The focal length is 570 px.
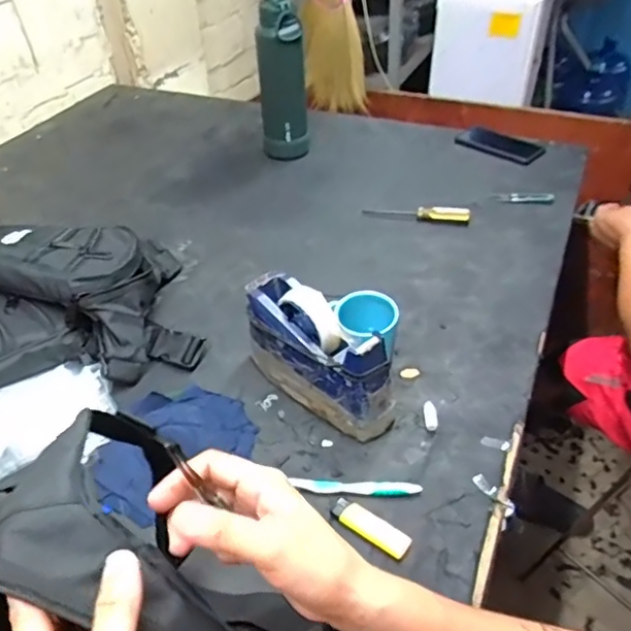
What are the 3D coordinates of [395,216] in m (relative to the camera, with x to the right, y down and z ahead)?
(0.137, -0.170, 0.998)

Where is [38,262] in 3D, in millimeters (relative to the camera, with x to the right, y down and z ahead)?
(-348, -66, 717)

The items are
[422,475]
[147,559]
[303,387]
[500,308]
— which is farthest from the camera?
[500,308]

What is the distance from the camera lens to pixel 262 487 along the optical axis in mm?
322

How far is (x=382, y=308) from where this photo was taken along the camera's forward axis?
698 millimetres

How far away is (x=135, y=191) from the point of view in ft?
3.54

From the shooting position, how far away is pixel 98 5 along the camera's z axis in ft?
4.83

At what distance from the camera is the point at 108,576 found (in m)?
0.27

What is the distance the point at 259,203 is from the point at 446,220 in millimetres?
326

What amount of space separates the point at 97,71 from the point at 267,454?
1.31 m

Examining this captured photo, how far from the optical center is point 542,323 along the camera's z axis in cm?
76.5

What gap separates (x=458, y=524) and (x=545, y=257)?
20.44 inches

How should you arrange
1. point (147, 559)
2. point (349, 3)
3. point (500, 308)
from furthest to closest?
point (349, 3) > point (500, 308) > point (147, 559)

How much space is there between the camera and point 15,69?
1.33 meters

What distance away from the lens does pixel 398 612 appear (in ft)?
1.00

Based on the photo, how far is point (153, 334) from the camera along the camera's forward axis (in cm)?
77.2

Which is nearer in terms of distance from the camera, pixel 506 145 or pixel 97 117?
pixel 506 145

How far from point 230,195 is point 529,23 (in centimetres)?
113.6

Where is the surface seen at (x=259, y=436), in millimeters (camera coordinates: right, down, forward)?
(-64, 138, 647)

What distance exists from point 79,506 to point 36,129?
1.35 metres

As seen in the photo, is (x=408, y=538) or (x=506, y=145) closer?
(x=408, y=538)

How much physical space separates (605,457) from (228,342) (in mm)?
1237

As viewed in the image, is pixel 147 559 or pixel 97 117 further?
pixel 97 117
